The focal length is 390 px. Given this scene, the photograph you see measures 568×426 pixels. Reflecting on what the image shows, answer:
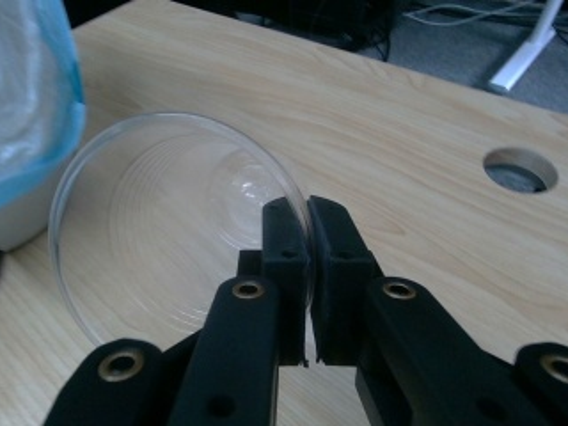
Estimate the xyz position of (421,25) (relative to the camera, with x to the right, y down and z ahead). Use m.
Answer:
(0.585, -0.800, 1.675)

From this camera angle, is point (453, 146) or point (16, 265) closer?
point (16, 265)

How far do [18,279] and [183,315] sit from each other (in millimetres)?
158

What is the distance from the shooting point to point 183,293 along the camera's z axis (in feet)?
0.580

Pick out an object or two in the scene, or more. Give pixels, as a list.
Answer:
- clear plastic cup (171, 220)

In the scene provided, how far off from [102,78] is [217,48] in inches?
5.34

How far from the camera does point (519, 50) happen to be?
1.440m

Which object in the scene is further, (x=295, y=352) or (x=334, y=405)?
(x=334, y=405)

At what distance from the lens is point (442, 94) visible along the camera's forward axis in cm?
36.1

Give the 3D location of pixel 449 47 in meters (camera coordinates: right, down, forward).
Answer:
(0.649, -0.652, 1.546)

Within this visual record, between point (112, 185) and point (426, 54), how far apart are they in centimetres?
161.6

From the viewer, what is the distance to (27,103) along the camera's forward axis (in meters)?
0.194

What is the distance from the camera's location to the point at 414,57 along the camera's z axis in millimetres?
1516

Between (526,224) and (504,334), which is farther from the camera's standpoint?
(526,224)

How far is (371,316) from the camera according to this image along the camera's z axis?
0.071m

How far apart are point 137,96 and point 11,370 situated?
27.8 centimetres

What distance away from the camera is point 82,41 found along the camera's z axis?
48.6 centimetres

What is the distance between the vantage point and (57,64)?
218 mm
